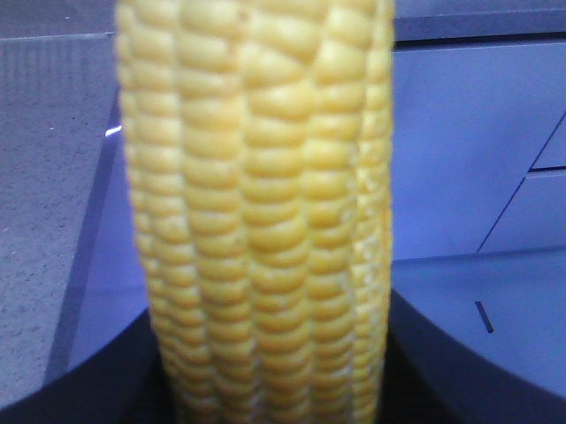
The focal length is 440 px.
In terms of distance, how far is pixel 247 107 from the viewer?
0.06 metres

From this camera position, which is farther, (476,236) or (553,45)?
(476,236)

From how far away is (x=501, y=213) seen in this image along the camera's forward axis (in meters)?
1.07

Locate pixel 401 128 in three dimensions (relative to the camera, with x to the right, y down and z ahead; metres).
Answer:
(0.233, -0.116, 0.788)

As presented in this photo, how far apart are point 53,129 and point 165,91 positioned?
533 millimetres

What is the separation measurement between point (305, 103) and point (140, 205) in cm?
3.2

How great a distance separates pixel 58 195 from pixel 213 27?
0.46 meters

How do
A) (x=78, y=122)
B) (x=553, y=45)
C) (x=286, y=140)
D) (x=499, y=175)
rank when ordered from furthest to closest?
(x=499, y=175), (x=553, y=45), (x=78, y=122), (x=286, y=140)

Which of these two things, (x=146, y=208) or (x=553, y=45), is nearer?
(x=146, y=208)

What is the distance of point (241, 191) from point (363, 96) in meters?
0.02

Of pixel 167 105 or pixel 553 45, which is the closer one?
pixel 167 105

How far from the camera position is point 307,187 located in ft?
0.22

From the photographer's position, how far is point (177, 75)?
0.202 feet

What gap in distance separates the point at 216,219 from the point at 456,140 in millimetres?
853

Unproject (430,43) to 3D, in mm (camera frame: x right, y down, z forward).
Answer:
(240, -228, 671)

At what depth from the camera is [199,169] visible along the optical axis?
0.07 meters

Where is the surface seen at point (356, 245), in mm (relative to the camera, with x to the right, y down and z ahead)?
(14, 9, 73)

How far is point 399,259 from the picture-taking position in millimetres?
1243

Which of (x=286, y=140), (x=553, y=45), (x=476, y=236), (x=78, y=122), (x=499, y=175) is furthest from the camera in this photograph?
(x=476, y=236)

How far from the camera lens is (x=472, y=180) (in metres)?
0.94

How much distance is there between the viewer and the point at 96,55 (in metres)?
0.65

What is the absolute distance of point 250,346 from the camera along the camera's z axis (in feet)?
0.24

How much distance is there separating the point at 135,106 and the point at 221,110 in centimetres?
1.4
